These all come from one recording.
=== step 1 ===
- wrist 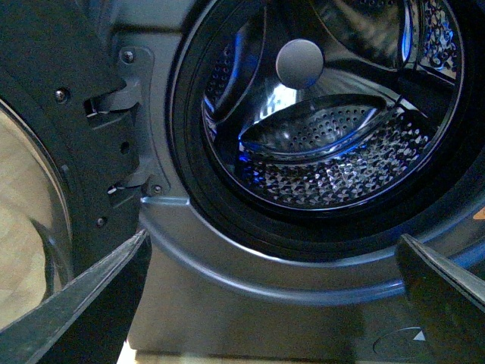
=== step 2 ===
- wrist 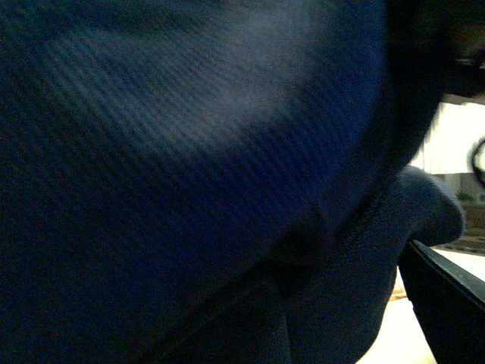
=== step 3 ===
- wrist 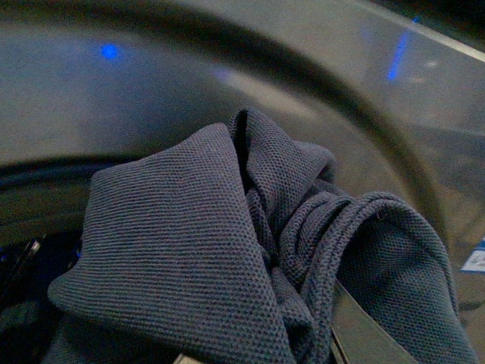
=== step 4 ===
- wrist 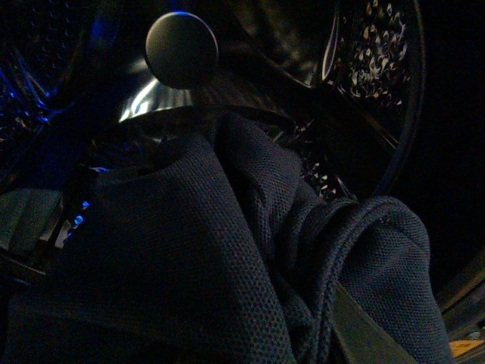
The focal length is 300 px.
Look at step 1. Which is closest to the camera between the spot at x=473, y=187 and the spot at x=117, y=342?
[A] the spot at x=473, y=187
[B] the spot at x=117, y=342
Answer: B
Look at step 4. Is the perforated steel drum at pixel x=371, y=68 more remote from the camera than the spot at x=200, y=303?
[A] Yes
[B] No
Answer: A
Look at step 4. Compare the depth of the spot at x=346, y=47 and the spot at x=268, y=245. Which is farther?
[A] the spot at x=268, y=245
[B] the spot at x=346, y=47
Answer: B
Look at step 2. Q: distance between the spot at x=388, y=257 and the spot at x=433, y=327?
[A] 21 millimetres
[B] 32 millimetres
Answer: A
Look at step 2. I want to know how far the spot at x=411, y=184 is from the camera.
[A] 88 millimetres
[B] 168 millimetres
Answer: A
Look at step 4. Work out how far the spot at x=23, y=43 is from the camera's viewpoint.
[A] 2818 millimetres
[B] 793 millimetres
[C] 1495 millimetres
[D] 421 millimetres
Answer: D
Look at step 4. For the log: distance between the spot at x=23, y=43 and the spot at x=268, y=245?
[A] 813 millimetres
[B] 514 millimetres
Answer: B
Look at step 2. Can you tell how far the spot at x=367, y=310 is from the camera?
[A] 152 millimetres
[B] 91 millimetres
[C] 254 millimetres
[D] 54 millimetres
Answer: B
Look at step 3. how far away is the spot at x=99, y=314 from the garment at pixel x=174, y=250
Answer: 23 millimetres
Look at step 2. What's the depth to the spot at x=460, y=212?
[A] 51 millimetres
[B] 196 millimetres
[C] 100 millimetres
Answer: C
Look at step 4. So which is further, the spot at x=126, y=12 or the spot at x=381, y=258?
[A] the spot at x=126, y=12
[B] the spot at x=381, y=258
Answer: A
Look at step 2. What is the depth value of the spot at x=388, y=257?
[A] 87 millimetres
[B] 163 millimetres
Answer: A
